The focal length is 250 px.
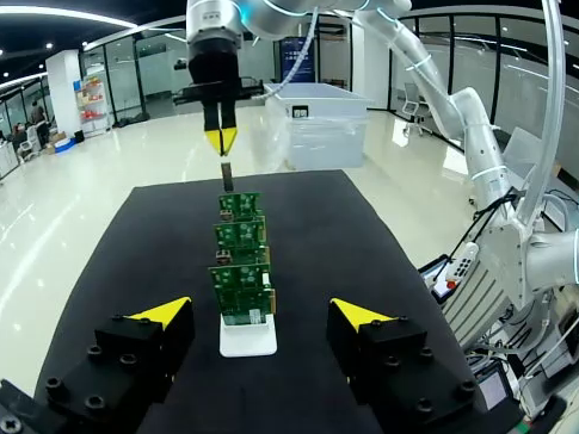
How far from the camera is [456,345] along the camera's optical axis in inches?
11.76

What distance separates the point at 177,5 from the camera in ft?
10.639

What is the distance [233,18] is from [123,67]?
5970 millimetres

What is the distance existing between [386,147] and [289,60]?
8.453 feet

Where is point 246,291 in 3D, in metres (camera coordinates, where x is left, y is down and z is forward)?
(0.048, 0.086, 0.276)

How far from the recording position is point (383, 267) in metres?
0.455

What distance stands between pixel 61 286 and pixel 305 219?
1.845 meters

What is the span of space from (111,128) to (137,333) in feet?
20.724

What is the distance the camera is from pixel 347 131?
2476mm

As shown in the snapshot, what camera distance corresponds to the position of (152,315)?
0.269 ft

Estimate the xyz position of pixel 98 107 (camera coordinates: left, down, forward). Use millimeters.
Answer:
(4222, -2444, 4019)

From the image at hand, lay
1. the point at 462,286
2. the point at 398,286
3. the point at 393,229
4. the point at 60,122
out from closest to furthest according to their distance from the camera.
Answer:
the point at 398,286
the point at 462,286
the point at 393,229
the point at 60,122

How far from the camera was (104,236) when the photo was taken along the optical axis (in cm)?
49.8

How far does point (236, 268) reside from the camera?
257 millimetres

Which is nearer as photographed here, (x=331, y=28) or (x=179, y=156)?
(x=179, y=156)

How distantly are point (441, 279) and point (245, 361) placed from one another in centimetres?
70.8

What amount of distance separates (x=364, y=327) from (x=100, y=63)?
264.07 inches

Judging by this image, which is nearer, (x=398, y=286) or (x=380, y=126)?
(x=398, y=286)

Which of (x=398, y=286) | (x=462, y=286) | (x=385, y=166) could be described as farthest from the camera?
(x=385, y=166)

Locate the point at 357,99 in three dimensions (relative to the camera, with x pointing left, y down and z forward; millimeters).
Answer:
(-718, -1193, 2315)

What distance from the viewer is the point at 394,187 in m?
2.433

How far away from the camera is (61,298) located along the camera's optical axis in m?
1.117

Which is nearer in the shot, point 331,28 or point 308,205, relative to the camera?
point 308,205
